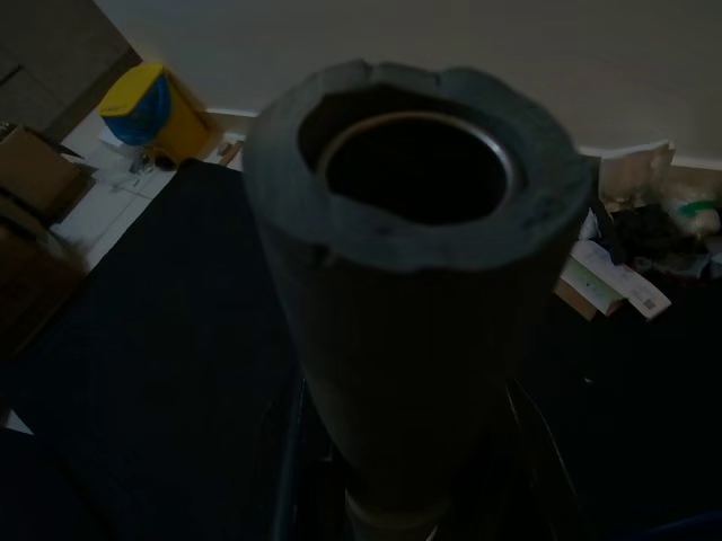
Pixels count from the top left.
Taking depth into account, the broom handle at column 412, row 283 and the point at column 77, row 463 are 109.7 centimeters apart.
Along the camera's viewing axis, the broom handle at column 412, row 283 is 4.4 centimeters out.
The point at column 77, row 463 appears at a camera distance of 89.9 centimeters.
